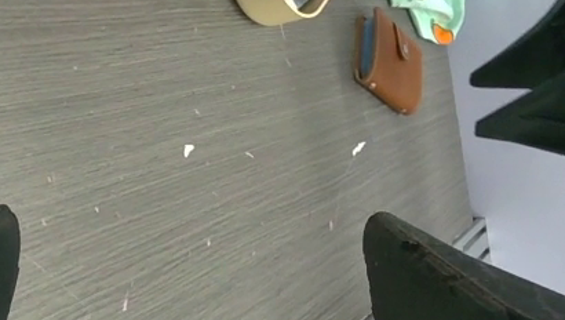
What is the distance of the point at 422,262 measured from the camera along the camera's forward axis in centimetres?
11.2

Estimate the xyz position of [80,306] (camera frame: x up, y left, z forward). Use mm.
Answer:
(-78, 107, 304)

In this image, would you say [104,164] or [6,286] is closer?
[6,286]

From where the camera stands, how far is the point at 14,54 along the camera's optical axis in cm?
28.0

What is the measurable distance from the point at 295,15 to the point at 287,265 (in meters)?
0.19

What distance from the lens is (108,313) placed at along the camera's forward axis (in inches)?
12.56

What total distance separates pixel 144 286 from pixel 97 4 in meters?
0.17

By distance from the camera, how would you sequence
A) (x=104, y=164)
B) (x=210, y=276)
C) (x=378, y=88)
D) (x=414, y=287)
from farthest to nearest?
(x=378, y=88) → (x=210, y=276) → (x=104, y=164) → (x=414, y=287)

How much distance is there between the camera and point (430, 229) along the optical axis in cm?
70.3

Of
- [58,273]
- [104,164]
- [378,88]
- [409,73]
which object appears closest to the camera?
[58,273]

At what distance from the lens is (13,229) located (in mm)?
135

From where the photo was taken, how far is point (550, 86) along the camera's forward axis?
1.468ft

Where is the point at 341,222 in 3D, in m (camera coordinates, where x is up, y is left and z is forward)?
(-0.055, -0.049, 0.536)

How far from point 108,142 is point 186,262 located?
9.5 cm

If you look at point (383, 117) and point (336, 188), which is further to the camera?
point (383, 117)

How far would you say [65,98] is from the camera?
0.30m

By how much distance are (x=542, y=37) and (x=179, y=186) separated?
1.115 ft

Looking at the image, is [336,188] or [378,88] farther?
[378,88]

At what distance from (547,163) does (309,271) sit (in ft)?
1.46

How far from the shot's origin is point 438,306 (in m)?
0.10

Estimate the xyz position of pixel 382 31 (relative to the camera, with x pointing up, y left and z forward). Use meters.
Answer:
(0.124, -0.094, 0.590)

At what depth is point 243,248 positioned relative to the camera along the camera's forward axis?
0.42m

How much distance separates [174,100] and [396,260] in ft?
0.89
